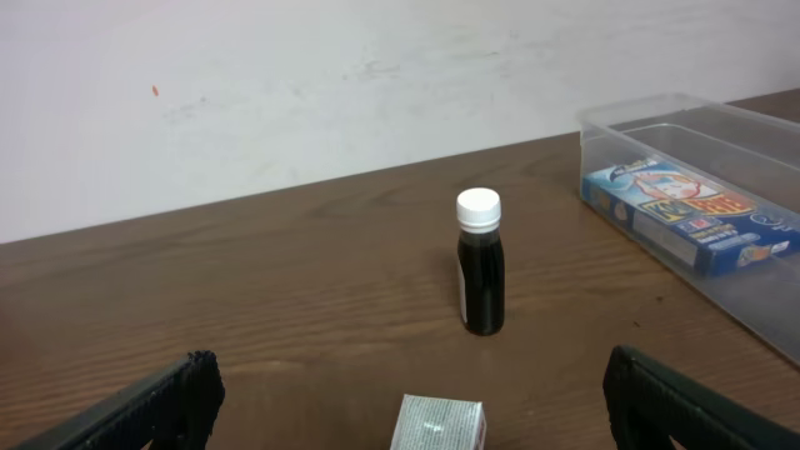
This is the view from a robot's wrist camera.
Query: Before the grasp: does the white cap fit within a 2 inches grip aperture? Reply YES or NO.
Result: YES
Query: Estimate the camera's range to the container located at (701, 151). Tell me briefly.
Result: Around 16.4 inches.
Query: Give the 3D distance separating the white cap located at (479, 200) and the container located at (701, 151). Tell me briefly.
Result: Just about 11.8 inches.
